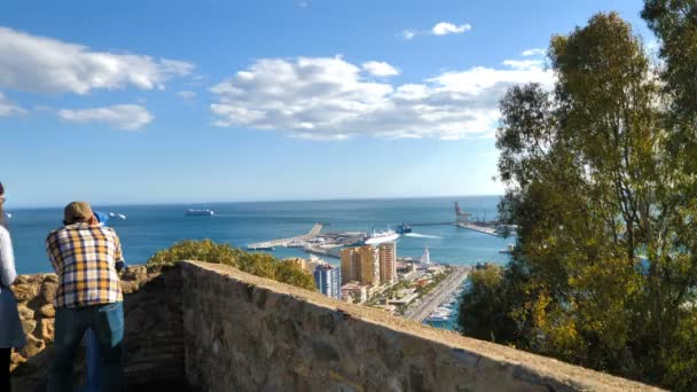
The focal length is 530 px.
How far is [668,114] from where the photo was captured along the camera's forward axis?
9.97 meters

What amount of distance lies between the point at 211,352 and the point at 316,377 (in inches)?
66.4

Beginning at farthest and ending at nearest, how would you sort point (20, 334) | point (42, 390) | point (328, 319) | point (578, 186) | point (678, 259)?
point (578, 186), point (678, 259), point (42, 390), point (20, 334), point (328, 319)

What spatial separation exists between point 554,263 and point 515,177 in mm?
3127

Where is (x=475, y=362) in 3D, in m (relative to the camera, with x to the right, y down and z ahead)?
(0.42, 0.56, 1.76)

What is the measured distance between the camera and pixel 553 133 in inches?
511

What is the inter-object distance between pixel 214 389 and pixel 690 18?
33.4 ft

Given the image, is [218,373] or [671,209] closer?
[218,373]

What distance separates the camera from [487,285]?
57.3 feet

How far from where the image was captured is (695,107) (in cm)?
876

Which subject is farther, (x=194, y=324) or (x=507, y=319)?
(x=507, y=319)

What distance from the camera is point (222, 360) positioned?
12.6ft

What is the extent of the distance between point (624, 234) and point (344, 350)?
1103cm

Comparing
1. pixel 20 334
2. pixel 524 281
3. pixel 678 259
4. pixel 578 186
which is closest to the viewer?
pixel 20 334

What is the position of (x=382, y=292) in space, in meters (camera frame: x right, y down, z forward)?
(3.44, 9.84, 53.53)

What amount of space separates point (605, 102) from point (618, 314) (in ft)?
15.0

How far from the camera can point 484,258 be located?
253ft

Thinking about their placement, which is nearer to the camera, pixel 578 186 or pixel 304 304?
pixel 304 304

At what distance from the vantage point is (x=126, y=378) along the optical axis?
454 cm

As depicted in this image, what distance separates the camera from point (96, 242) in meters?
3.16

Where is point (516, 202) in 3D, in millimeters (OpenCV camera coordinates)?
(4312, 162, 13523)

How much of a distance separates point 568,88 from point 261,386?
10.7 m

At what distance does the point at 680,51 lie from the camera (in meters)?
9.32
